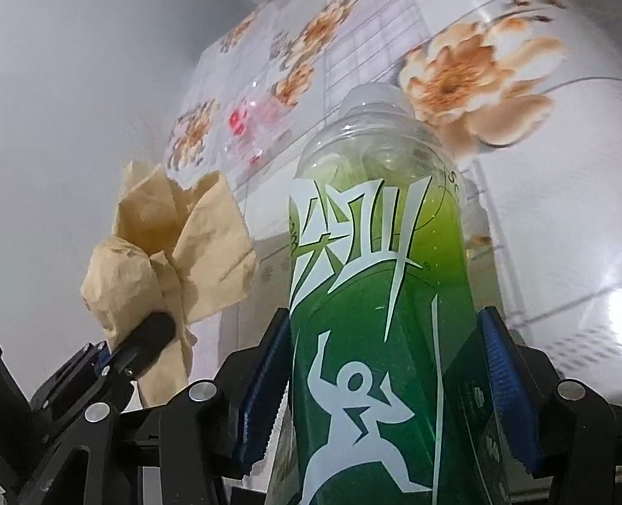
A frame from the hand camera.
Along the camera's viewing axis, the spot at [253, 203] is 31.8 centimetres out.
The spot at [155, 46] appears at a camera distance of 72.2 centimetres.
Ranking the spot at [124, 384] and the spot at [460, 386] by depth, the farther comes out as the spot at [124, 384].
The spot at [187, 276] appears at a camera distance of 20.3 centimetres.
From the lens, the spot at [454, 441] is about 7.3 centimetres away.
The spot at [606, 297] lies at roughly 9.9 centimetres from the camera.
